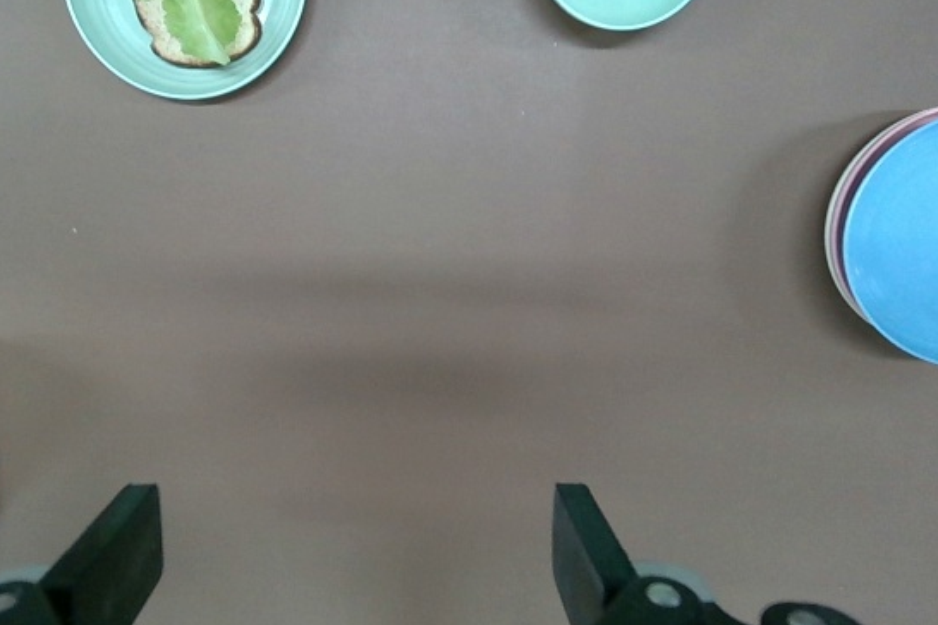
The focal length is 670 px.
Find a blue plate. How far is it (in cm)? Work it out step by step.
Position in the image: (894, 244)
Endpoints: (894, 146), (894, 342)
Size in the image = 342 - 146 = 196 px
Actual size ≈ 15.9 cm
Depth = focal length * actual size / size in the image = 670 * 15.9 / 196 = 54.4 cm
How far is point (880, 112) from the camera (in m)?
0.544
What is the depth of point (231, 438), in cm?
61.3
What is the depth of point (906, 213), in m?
0.545
